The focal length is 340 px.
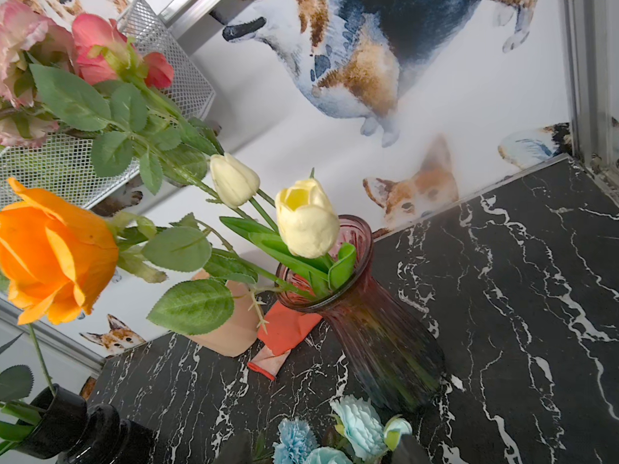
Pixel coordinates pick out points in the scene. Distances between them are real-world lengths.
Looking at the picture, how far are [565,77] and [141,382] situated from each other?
0.93 metres

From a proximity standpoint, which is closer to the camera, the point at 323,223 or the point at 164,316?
the point at 323,223

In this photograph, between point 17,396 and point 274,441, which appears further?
point 274,441

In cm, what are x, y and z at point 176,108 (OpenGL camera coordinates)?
(-12.6, 10.8, -33.5)

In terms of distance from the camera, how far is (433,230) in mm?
544

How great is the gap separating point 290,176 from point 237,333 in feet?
0.88

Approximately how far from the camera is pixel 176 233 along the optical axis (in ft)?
0.77

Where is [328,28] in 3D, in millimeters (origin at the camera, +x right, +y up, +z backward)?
(26, 246, -459)

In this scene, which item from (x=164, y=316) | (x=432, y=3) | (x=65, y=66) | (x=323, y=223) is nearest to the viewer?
(x=323, y=223)

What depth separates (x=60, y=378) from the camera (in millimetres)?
856

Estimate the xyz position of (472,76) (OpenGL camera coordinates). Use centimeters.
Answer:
(22.8, 20.0, -47.6)

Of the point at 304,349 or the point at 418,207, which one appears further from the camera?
the point at 418,207

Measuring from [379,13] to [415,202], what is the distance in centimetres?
27.7

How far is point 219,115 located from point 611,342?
1.818ft

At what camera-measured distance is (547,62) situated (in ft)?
1.50

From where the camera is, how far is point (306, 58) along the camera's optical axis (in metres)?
0.48

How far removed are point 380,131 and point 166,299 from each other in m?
0.40

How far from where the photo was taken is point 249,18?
459 millimetres

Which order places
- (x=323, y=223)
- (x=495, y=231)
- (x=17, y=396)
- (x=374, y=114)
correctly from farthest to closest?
(x=374, y=114), (x=495, y=231), (x=17, y=396), (x=323, y=223)

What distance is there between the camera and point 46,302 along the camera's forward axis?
0.17 metres

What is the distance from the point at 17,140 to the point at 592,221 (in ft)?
2.15

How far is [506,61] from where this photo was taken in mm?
461

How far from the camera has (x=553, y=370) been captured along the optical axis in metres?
0.32
